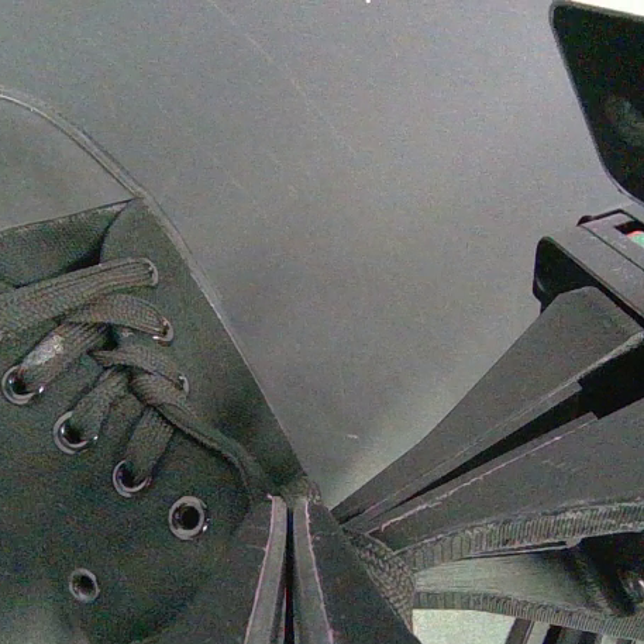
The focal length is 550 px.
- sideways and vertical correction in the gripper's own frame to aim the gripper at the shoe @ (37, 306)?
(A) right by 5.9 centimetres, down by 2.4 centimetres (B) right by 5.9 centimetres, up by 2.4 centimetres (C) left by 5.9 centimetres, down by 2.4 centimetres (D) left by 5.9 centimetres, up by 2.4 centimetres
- (D)
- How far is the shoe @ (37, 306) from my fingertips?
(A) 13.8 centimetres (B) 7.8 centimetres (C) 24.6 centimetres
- (B)
